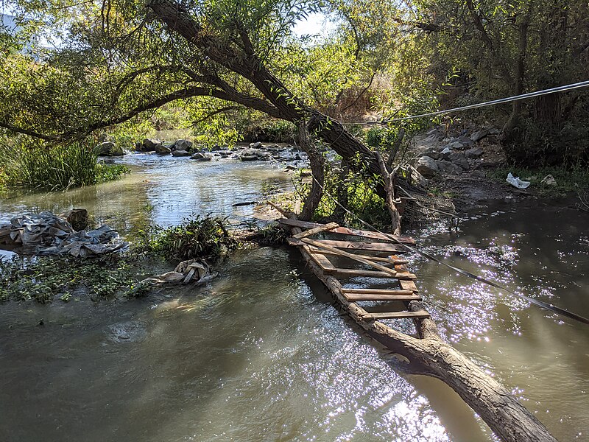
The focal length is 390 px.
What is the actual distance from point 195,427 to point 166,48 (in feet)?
19.3

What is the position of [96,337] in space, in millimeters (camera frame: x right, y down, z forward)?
(-2099, 1235, 4148)

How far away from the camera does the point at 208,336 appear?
164 inches

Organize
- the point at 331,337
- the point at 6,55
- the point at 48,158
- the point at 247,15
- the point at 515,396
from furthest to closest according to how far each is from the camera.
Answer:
the point at 48,158 → the point at 6,55 → the point at 247,15 → the point at 331,337 → the point at 515,396

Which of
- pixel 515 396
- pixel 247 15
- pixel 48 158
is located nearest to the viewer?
pixel 515 396

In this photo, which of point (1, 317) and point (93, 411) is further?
point (1, 317)

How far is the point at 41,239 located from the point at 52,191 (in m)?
5.32

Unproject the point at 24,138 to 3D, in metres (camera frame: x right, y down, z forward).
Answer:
(-5.18, -1.59, 7.52)

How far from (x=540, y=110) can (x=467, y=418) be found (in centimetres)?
1012

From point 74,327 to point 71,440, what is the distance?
1721mm

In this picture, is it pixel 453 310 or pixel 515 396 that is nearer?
pixel 515 396

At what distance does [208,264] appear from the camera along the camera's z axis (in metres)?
6.03

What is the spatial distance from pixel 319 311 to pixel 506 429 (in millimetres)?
2412

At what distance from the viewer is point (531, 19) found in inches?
350

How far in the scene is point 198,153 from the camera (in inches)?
724

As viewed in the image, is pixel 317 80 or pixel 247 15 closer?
pixel 247 15

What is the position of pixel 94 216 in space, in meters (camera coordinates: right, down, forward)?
(-4.58, -0.11, 8.98)

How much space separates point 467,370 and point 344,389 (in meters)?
1.01

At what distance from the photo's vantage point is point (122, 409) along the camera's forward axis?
3.16 m

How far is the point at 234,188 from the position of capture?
11.7m

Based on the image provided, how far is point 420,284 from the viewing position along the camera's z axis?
17.0 ft

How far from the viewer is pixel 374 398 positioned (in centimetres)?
321

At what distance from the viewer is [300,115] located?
7.20 meters
